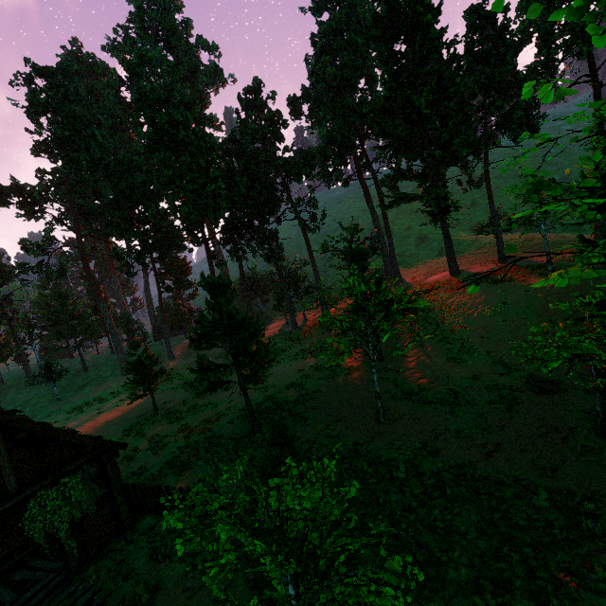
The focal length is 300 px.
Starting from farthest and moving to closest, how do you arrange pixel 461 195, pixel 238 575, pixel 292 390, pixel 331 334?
pixel 461 195
pixel 331 334
pixel 292 390
pixel 238 575

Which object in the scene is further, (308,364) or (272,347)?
(272,347)

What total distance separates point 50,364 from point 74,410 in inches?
308

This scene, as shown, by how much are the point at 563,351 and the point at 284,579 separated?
9.83 meters

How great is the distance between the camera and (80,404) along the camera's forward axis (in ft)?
103

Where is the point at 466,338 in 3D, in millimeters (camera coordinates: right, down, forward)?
(11868, 2580, 22016)

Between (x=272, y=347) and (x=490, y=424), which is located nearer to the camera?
(x=490, y=424)

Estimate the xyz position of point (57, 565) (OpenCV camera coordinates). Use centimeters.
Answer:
(-702, 751, 866)

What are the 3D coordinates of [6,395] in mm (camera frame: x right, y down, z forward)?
(-39861, 12397, 40688)

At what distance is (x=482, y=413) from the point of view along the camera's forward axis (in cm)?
1477

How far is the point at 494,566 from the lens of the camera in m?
7.93

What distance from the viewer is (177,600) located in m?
8.62

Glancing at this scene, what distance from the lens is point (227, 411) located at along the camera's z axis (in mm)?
20500

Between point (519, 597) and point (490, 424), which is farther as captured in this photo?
point (490, 424)

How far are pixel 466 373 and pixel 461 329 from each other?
17.7ft

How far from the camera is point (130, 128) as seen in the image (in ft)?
158

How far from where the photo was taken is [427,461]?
491 inches

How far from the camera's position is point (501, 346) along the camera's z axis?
68.1 ft

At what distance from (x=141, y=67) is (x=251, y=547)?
51.8 metres

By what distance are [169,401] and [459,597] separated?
24.7 metres

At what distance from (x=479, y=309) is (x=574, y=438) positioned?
13.1 m

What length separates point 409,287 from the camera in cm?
3419

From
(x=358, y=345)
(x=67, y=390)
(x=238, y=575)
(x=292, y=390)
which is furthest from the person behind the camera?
(x=67, y=390)
